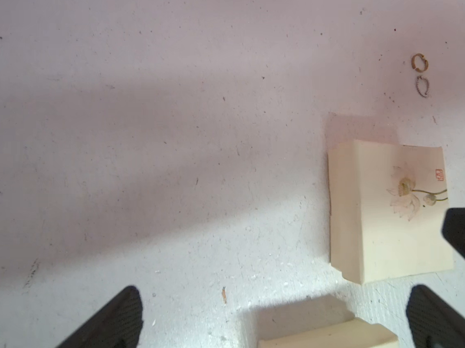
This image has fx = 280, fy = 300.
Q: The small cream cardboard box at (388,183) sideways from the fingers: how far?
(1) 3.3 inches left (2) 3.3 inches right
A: (2) 3.3 inches right
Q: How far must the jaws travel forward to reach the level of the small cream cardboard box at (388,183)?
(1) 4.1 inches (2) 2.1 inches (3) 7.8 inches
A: (1) 4.1 inches
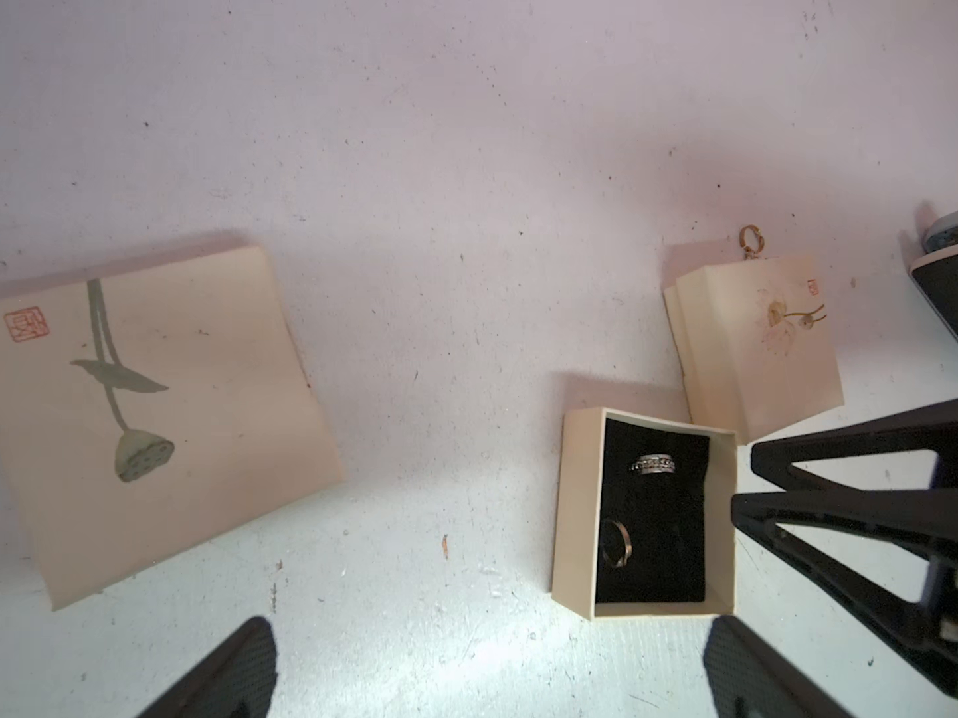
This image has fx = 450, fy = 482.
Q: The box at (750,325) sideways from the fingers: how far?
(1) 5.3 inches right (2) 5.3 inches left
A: (1) 5.3 inches right
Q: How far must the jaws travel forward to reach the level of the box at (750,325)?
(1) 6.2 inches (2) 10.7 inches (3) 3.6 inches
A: (1) 6.2 inches
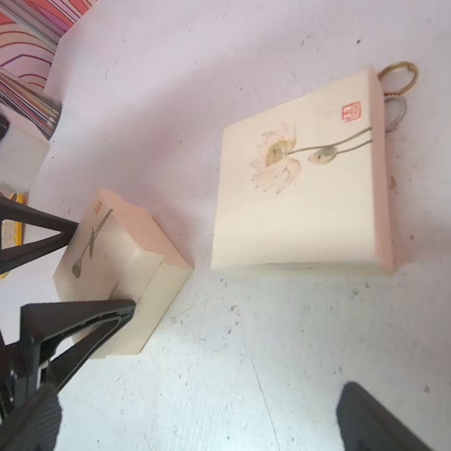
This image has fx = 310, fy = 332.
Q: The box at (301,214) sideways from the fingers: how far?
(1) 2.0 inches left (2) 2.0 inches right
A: (2) 2.0 inches right
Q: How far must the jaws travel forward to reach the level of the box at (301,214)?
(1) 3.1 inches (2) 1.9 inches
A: (1) 3.1 inches
